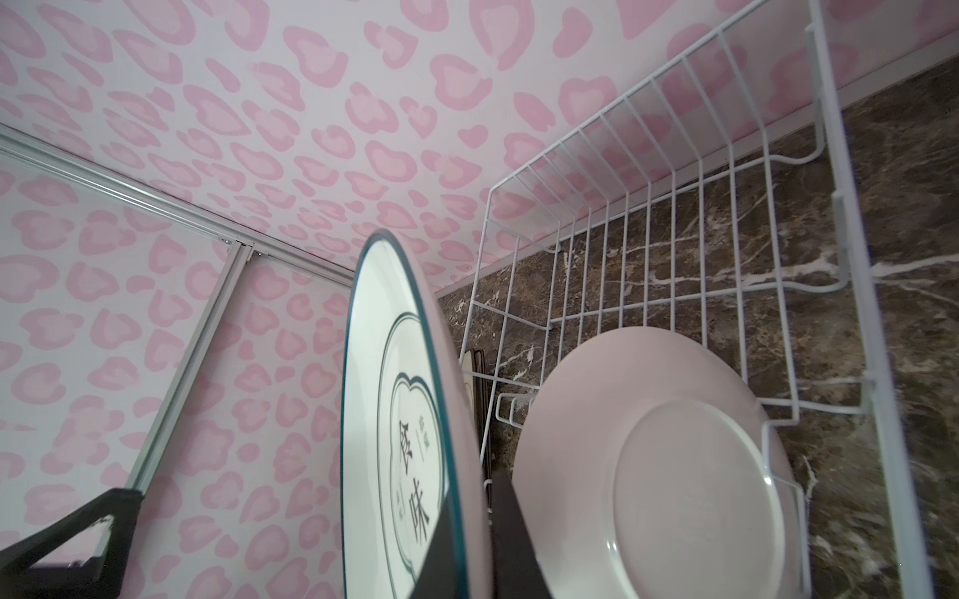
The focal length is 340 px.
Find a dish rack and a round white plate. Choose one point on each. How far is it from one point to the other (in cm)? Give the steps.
Dish rack: pixel (617, 171), depth ≈ 41.0 cm
Round white plate: pixel (657, 514), depth ≈ 18.3 cm
Offset in the image plane ≈ 26.7 cm
Depth offset = 41.0 - 18.3 = 22.7 cm
Straight-line distance = √(offset in the image plane² + depth offset²) = √(26.7² + 22.7²) = 35.0 cm
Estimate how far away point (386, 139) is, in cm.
43.7
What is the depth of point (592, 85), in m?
0.331
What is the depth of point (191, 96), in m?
0.429
